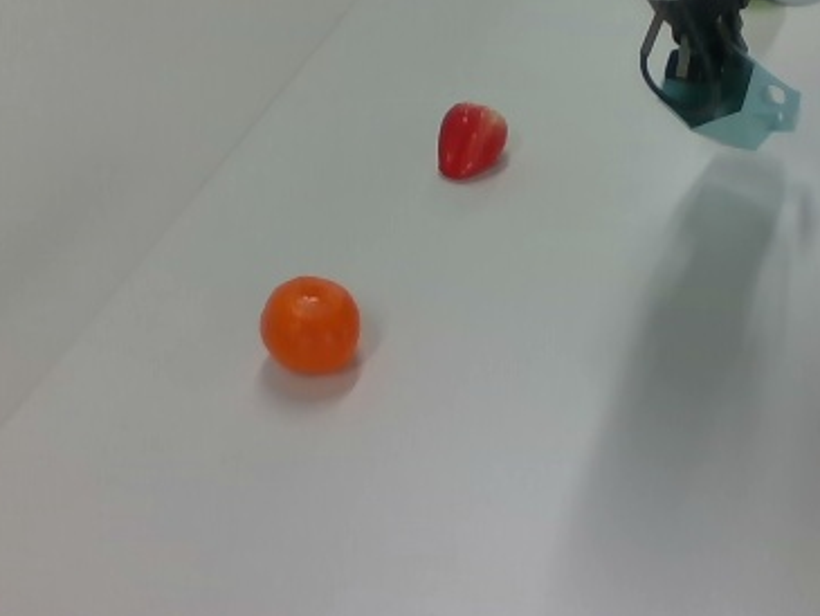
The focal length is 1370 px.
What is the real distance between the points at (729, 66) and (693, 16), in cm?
12.9
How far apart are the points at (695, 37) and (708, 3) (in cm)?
4.5
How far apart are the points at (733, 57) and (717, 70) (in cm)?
3.6
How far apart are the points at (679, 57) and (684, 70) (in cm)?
1.1
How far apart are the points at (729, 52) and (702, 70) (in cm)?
5.4
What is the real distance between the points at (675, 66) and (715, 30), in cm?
4.2
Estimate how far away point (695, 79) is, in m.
1.060
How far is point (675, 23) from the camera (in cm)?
103.4
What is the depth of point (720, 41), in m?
1.083
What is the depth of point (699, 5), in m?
1.004
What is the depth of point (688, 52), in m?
1.058
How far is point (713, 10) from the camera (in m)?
1.015
